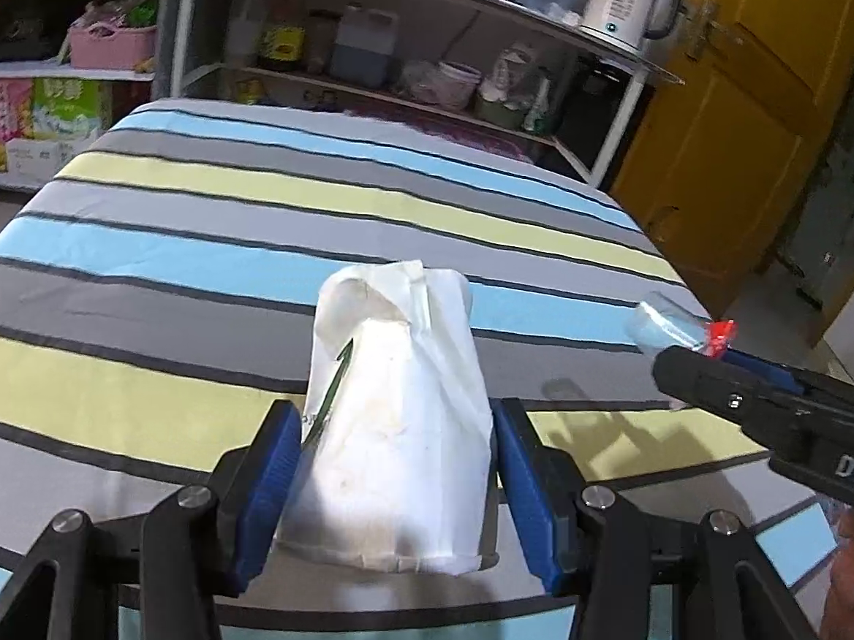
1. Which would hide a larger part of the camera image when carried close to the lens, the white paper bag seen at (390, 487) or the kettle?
the kettle
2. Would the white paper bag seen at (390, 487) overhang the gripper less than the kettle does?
yes
